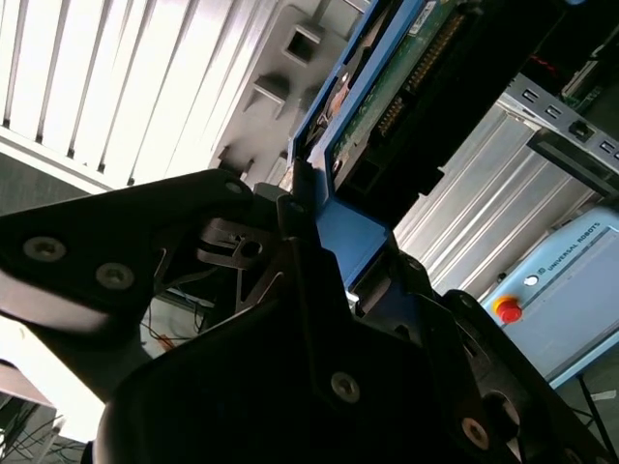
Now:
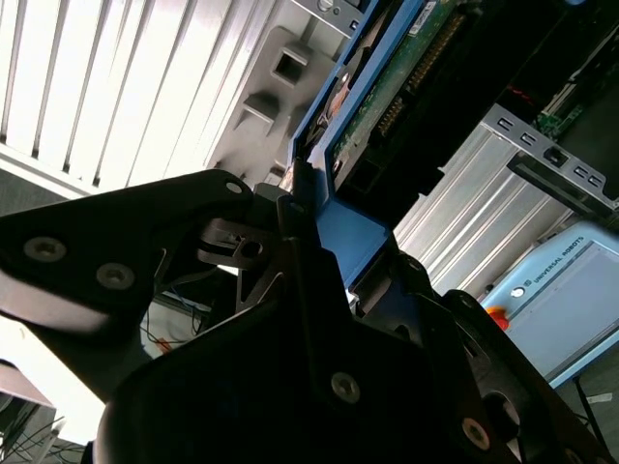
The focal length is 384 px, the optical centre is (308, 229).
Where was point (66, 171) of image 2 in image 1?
[70, 157]
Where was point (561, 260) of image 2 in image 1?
[576, 247]
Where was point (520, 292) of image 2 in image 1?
[534, 280]
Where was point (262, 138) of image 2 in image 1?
[271, 122]
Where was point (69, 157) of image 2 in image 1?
[73, 142]
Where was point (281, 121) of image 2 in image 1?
[292, 103]
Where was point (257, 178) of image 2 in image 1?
[266, 164]
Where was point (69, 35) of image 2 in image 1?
[74, 14]
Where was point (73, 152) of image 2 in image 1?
[77, 138]
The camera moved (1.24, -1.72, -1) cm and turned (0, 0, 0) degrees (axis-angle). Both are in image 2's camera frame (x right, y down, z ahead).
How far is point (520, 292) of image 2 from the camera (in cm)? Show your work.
Same point in image 1: (534, 280)
Lens distortion: small
Without the rotation = (534, 280) rotated by (0, 0, 0) degrees = (534, 280)
Parallax in x = 534 − 520 = 14 px
Pixels from centre = 534 − 308 = 226 px
Depth = (focal length × move right − pixels from centre × move ahead) / parallax = (384 × 1.24 − 226 × (-1)) / 14 = (476.16 − (-226)) / 14 = 702.16 / 14 = 50.2 cm
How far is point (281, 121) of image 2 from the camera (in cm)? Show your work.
Same point in image 1: (292, 103)
Lens distortion: small
Without the rotation = (292, 103) rotated by (0, 0, 0) degrees = (292, 103)
Parallax in y = 103 − 121 = -18 px
Pixels from centre = 103 − 229 = -126 px
Depth = (focal length × move down − pixels from centre × move ahead) / parallax = (384 × (-1.72) − (-126) × (-1)) / (-18) = (-660.48 − 126) / (-18) = -786.48 / (-18) = 43.7 cm
